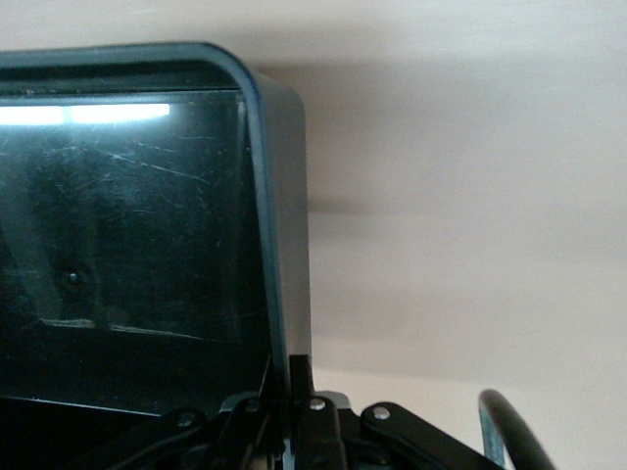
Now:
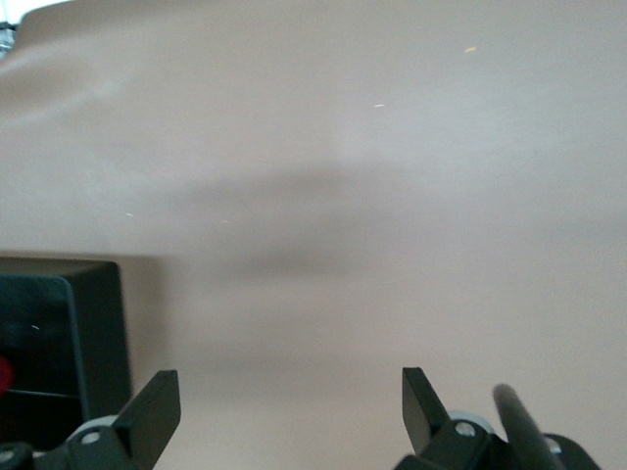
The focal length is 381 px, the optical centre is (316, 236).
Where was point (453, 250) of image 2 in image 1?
[595, 117]
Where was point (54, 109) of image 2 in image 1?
out of view
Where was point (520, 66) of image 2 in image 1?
out of view
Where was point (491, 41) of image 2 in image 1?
out of view
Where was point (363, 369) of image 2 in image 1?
[374, 307]
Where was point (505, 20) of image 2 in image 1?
out of view
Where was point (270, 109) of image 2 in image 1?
out of view
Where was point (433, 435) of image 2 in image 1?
on the gripper
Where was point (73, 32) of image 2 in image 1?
out of view
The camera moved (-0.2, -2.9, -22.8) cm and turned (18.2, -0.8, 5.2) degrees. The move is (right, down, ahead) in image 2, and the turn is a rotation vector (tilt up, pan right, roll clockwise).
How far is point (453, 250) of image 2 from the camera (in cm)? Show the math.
Match in image 1: (595, 117)
Lens distortion: small
Without the rotation = (595, 117) rotated by (-18.2, 0.8, -5.2) degrees = (581, 217)
Disparity in x = 581 − 453 = 128 px
Pixels from centre = 581 − 316 = 265 px
Depth = (focal length × move right − pixels from centre × move ahead) ÷ disparity = (381 × (-0.2) − 265 × (-22.8)) ÷ 128 = (-76.2 − (-6042)) ÷ 128 = 5965.8 ÷ 128 = 46.6 cm
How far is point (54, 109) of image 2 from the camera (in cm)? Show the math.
Match in image 1: out of view, so can't triangulate
Depth ≈ 51.2 cm
